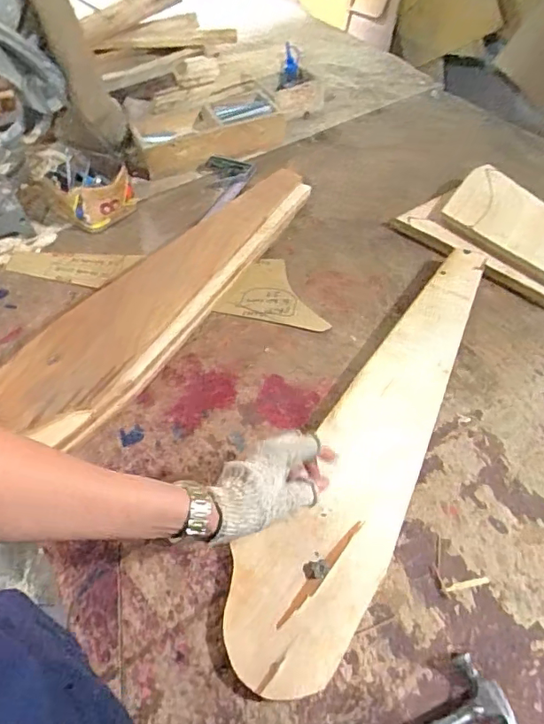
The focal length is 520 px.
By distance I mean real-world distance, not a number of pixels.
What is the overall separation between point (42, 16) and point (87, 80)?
119 millimetres

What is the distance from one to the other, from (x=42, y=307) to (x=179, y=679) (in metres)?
0.580

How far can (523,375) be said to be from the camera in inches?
27.13

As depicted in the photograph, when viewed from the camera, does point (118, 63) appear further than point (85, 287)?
Yes

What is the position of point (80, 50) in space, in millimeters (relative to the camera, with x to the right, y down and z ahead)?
(-362, -588, 990)

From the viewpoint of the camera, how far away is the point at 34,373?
26.79 inches

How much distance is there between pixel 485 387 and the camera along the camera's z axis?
0.683 m

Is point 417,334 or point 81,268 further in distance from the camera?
point 81,268

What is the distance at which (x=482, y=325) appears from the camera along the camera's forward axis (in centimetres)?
74.2

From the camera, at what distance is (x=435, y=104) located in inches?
42.88

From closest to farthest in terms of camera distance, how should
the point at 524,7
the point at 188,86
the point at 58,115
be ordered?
the point at 58,115 → the point at 188,86 → the point at 524,7

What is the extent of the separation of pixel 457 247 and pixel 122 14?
999mm

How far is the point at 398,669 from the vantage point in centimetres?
49.7

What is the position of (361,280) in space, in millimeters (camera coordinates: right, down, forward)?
(139, -128, 818)

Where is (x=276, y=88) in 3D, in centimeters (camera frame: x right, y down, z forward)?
(1.0, -57.9, 110.6)

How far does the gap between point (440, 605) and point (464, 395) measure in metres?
0.265

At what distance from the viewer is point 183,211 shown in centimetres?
95.6

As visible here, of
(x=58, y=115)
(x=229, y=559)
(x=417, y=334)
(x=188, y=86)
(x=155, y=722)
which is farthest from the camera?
(x=188, y=86)

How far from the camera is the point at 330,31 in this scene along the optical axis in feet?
4.346

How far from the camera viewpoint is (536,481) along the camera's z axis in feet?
1.966

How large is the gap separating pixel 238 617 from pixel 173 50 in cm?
122.0

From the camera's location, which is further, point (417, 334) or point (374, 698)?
point (417, 334)
